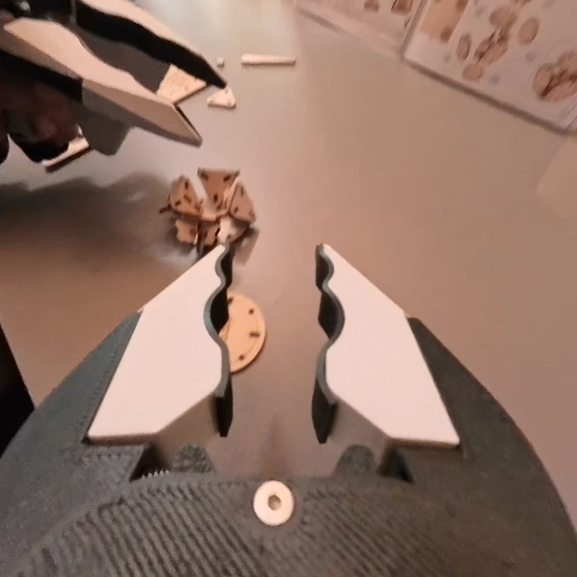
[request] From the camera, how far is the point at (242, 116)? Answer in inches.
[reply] 12.3 in.
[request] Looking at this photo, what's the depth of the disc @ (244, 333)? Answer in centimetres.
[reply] 20.8 cm.
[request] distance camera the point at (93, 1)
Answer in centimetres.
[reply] 18.6 cm.
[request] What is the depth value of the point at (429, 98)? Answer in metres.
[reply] 0.329 m.
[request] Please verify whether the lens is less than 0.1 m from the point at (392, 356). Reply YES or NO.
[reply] YES.
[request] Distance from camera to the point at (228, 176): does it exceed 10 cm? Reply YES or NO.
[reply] YES.
